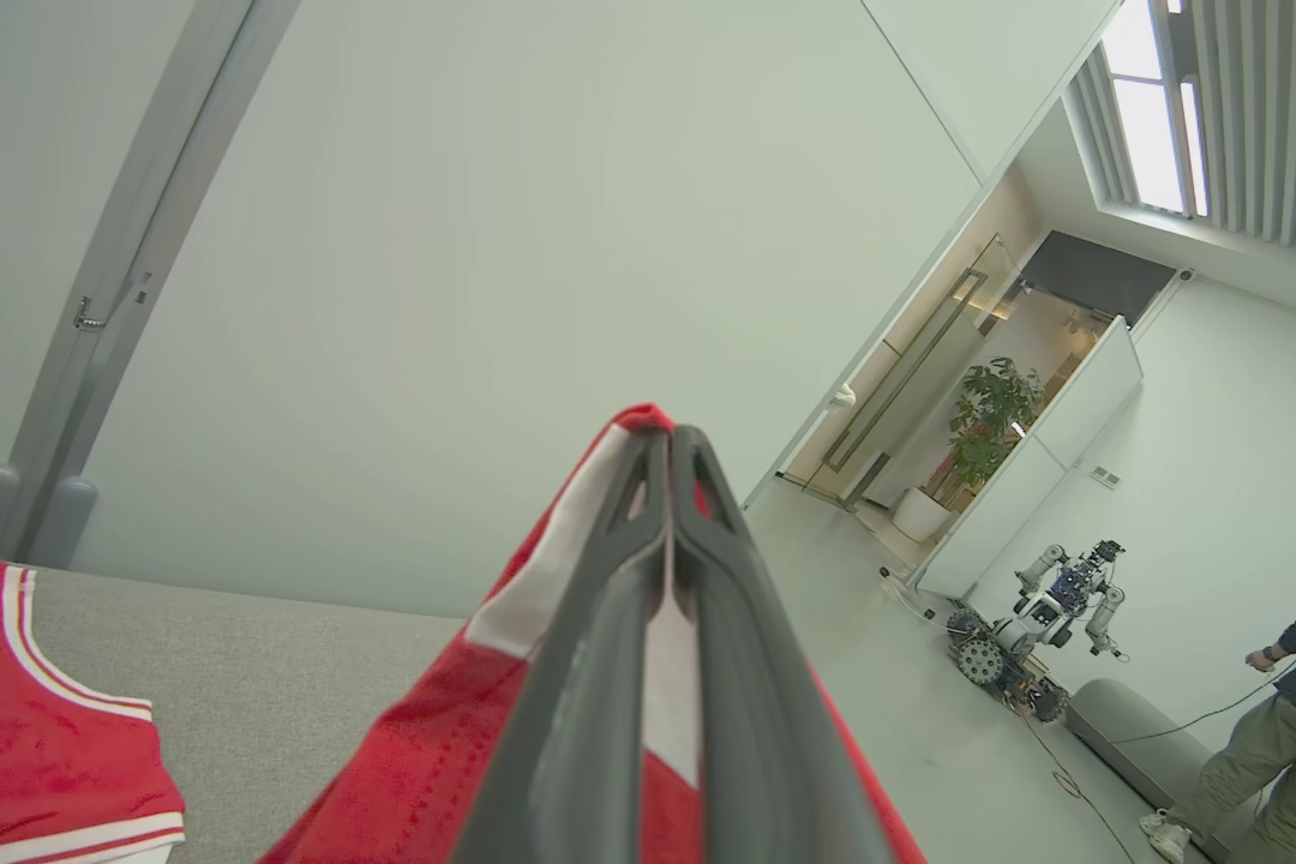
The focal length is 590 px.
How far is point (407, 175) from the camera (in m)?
0.60
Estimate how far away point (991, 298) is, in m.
3.81
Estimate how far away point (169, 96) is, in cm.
48.8
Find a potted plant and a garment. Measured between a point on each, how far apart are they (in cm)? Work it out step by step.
Potted plant: at (997, 397), depth ≈ 403.6 cm
Garment: at (21, 766), depth ≈ 26.8 cm
Difference in the image plane ≈ 275.3 cm
Depth difference = 403.6 − 26.8 = 376.8 cm
Total distance = √(difference in the image plane² + depth difference²) = √(275.3² + 376.8²) = 466.7 cm
